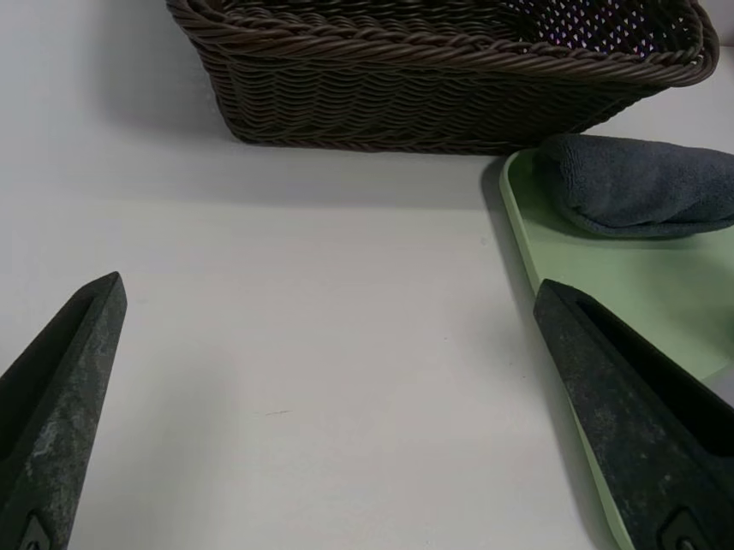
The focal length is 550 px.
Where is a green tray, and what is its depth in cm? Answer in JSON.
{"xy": [680, 285], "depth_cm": 33.3}
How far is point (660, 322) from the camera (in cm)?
31.6
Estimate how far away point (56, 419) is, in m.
0.084
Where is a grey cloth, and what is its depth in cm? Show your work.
Position in the image: (634, 189)
Edge pixels: (644, 236), (652, 142)
Size in pixels = √((652 - 644)² + (236 - 142)²) = 94 px
Real size ≈ 5.5 cm
Distance from the camera = focal length · real size / size in pixels = 550 · 5.5 / 94 = 32.2 cm
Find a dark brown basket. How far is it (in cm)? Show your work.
Position in the image: (417, 75)
Edge pixels: (211, 76), (706, 76)
Size in pixels = 706 - 211 = 495 px
Real size ≈ 26.2 cm
Distance from the camera = focal length · real size / size in pixels = 550 · 26.2 / 495 = 29.1 cm
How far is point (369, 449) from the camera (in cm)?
25.8
